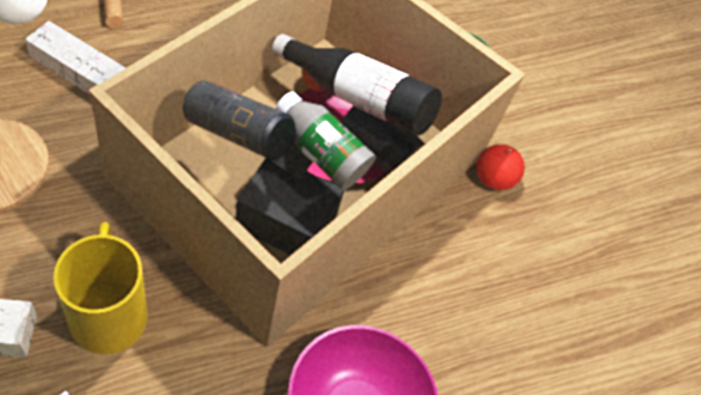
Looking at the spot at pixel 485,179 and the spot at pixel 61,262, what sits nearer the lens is the spot at pixel 61,262.
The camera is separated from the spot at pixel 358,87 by 0.905 metres.
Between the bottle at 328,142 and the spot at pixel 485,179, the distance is 0.272 metres.
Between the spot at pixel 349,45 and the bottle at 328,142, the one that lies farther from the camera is the spot at pixel 349,45.
